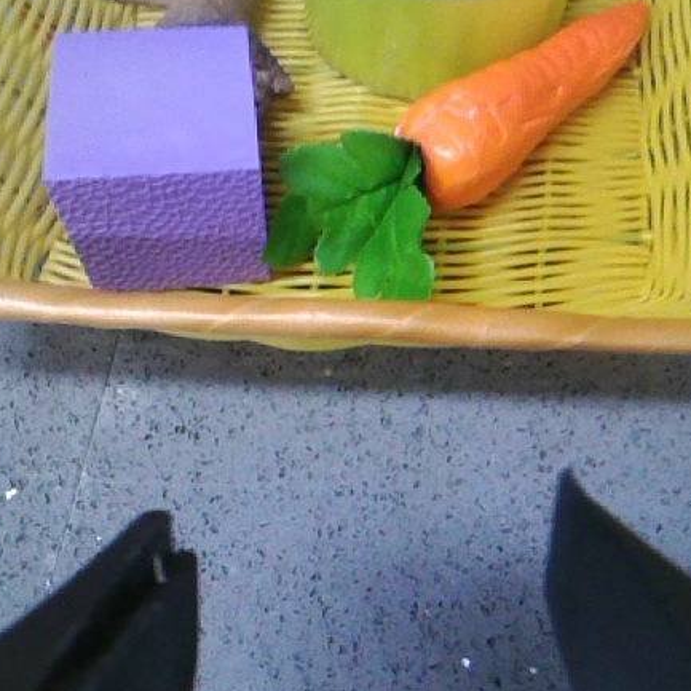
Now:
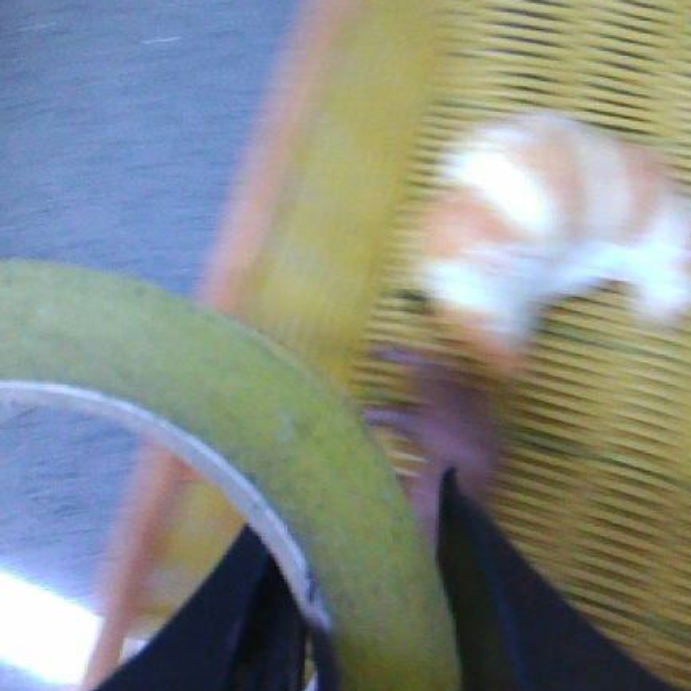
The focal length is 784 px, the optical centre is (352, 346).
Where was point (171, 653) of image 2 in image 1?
on the gripper
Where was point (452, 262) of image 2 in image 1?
out of view
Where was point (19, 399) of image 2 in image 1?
out of view
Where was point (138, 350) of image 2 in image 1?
out of view
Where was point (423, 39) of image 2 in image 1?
out of view
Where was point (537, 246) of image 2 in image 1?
out of view
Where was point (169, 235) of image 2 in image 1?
out of view
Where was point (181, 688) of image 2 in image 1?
on the gripper
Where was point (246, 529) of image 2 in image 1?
on the gripper
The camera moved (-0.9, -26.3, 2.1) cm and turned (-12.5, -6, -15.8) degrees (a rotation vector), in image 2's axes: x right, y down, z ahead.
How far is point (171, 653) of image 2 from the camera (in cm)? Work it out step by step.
In image 1: it moves with the camera, so can't triangulate
Estimated depth ≈ 7.6 cm
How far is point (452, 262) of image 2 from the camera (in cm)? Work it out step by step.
In image 1: out of view, so can't triangulate
Estimated depth ≈ 27.4 cm
